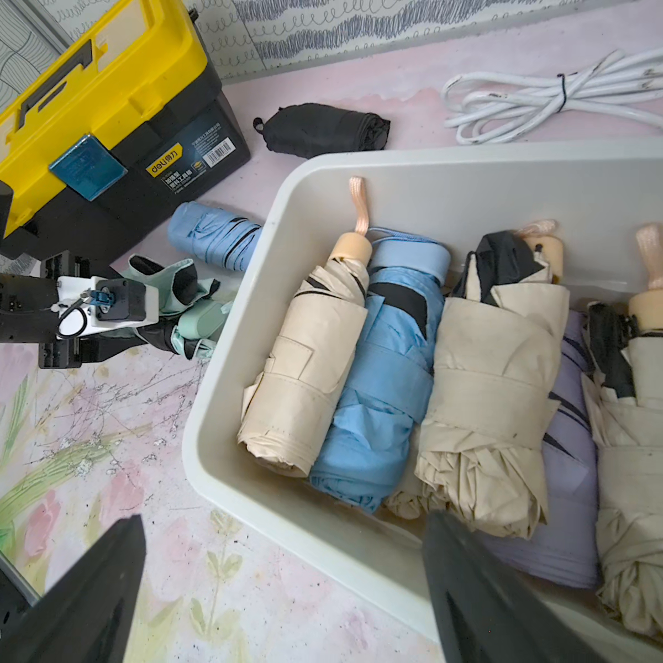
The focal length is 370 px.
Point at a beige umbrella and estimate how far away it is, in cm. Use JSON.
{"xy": [293, 394], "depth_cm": 21.5}
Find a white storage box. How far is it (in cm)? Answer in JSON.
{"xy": [544, 178], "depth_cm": 19.2}
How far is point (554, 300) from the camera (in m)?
0.200
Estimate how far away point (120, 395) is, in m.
0.465
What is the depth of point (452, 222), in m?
0.246
